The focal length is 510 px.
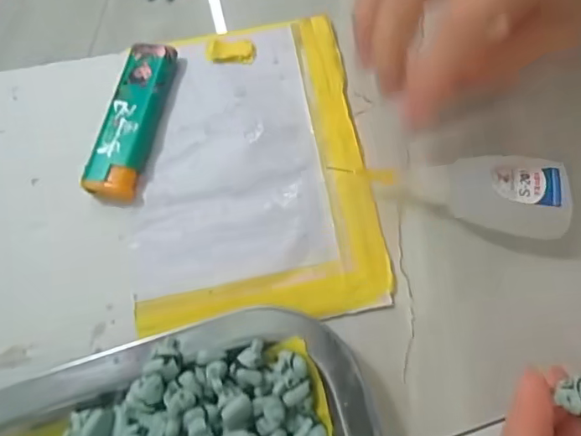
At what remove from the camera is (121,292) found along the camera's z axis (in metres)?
0.228

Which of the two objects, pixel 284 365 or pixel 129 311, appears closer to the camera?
pixel 284 365

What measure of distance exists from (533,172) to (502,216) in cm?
2.3

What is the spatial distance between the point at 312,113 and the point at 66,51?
13.4cm

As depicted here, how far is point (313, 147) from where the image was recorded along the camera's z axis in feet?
0.793

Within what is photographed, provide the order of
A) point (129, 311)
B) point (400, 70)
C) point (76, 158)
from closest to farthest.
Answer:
point (400, 70)
point (129, 311)
point (76, 158)

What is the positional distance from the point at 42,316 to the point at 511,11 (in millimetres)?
223

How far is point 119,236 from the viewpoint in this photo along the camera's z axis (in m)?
0.236

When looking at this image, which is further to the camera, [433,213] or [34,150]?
[34,150]

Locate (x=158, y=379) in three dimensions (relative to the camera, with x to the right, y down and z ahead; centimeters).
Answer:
(-4.5, 5.5, 19.1)

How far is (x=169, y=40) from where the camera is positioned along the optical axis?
0.268 m

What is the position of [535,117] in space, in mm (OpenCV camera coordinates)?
(120, -49, 236)

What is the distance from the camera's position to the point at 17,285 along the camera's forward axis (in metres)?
0.234

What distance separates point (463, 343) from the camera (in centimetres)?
21.1

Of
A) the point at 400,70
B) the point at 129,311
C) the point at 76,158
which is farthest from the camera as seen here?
the point at 76,158

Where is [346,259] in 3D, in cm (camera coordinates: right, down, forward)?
(2.5, 1.7, 22.3)

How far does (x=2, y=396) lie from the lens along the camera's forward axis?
0.204 m

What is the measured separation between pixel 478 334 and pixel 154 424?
0.416 feet

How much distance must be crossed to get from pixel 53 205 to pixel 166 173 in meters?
0.052

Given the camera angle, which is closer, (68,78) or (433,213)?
(433,213)

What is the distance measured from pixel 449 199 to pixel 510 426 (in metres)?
0.092

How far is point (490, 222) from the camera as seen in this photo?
215mm

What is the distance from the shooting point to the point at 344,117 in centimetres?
24.5
